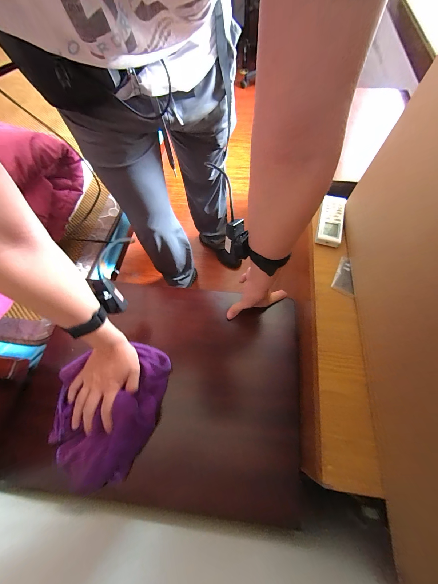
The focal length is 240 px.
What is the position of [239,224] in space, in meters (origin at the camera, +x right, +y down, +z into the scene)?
(0.034, -0.111, 0.384)

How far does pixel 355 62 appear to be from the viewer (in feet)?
0.558

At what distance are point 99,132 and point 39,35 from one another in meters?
0.300

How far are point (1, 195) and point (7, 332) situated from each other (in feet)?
1.529

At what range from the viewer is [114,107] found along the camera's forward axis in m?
0.435

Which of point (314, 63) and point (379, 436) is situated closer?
point (314, 63)

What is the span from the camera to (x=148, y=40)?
0.755 feet

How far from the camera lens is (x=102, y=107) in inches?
16.94

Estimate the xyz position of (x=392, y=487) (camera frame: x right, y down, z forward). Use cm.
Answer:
(22.3, 25.1, 30.3)

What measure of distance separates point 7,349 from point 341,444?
67.9 cm

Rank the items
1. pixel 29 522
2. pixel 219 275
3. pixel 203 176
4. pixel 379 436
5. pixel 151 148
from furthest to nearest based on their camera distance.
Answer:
pixel 219 275
pixel 203 176
pixel 151 148
pixel 29 522
pixel 379 436

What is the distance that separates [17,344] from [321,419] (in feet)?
2.093

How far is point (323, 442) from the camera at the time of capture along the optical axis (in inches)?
13.08

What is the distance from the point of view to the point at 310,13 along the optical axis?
15.3 cm

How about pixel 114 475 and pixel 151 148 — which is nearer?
pixel 114 475

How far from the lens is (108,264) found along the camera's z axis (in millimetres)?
702

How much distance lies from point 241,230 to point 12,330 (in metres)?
0.577

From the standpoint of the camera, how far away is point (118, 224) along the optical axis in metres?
0.754

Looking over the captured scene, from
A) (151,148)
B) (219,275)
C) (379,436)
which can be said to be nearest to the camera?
(379,436)

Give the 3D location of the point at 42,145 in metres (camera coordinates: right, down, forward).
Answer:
(-0.420, -0.347, 0.559)

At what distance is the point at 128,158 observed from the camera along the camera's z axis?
50.0cm

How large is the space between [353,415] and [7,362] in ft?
1.941

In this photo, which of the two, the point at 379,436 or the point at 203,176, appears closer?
the point at 379,436
